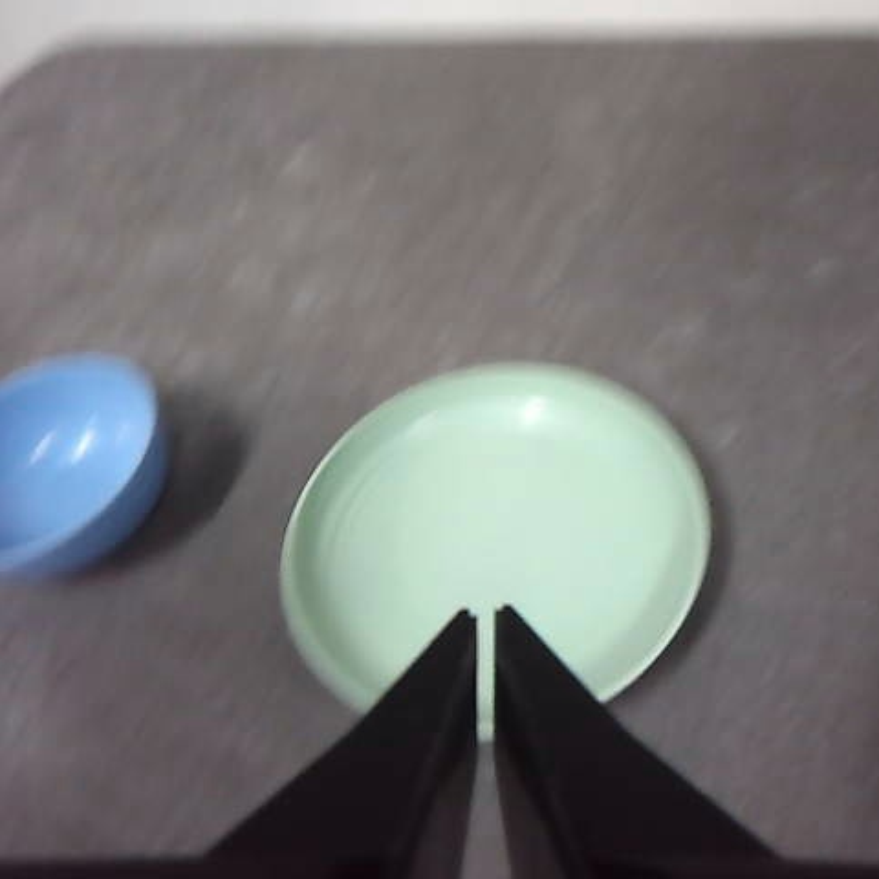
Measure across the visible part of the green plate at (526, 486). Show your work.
True size ≈ 20.1 cm
Edges: (287, 615), (701, 479)
Size in the image = √((701 − 287)² + (615 − 479)²) = 436 px
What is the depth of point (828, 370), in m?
0.438
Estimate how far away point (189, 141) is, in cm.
71.4
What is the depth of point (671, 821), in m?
0.070
